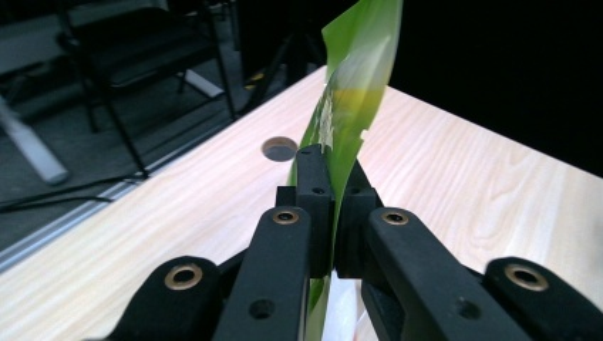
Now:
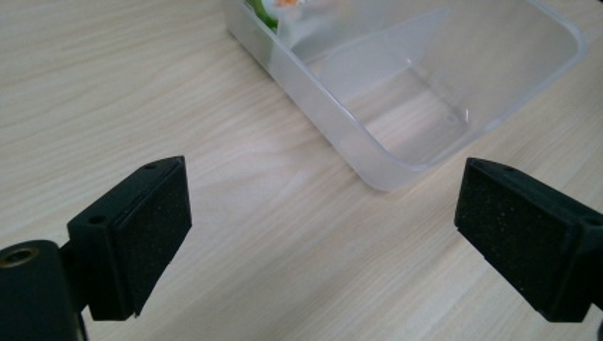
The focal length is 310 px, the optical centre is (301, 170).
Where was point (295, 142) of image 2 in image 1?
out of view
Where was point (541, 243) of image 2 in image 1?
on the gripper
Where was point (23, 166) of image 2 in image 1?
out of view
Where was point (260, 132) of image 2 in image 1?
out of view
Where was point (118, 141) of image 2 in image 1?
out of view
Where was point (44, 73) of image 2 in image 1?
out of view
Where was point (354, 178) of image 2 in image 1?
out of view
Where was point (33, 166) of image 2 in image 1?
out of view
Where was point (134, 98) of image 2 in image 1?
out of view
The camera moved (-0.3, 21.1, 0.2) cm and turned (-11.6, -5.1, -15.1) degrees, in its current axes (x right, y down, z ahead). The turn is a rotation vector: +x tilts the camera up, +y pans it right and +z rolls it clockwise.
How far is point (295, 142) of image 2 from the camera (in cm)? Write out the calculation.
In image 1: out of view, so can't triangulate
Depth by eye ≈ 23.0 cm
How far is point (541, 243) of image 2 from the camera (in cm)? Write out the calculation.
In image 1: it moves with the camera, so can't triangulate
Depth by eye ≈ 7.0 cm
